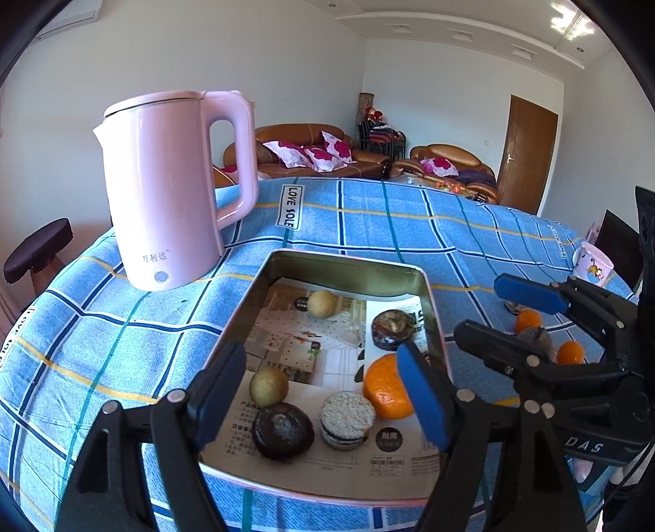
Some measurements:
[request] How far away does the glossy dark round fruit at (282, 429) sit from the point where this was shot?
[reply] 124 mm
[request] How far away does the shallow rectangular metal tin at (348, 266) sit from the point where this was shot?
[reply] 241 mm
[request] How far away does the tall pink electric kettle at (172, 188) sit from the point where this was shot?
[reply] 209 mm
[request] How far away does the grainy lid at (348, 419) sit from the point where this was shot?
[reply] 126 mm
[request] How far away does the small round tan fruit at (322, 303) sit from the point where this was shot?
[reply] 220 mm
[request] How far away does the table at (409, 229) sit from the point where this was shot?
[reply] 365 mm
